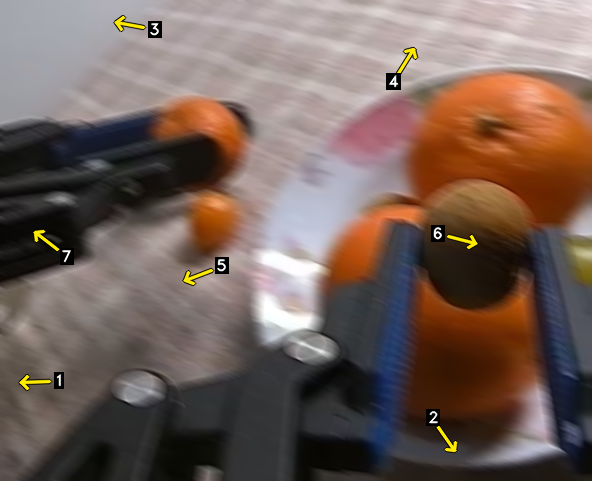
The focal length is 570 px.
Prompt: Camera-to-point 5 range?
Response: Point 5 appears at a camera distance of 28.4 centimetres.

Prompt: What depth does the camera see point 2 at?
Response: The camera is separated from point 2 by 16.0 centimetres.

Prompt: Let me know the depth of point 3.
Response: The distance from the camera to point 3 is 51.9 centimetres.

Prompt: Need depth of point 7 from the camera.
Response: Judging by eye, point 7 is 15.6 centimetres from the camera.

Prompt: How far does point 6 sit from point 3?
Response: The segment joining point 3 and point 6 has a length of 51.0 centimetres.

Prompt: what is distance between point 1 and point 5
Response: The vector from point 1 to point 5 has a length of 12.2 centimetres.

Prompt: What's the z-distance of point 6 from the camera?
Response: Judging by eye, point 6 is 10.8 centimetres from the camera.

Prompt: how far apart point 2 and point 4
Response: The Euclidean distance from point 2 to point 4 measures 24.9 centimetres.

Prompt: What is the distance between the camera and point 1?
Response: The camera is separated from point 1 by 28.9 centimetres.

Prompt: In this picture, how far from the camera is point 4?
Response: From the viewpoint of this photo, point 4 is 32.7 centimetres away.

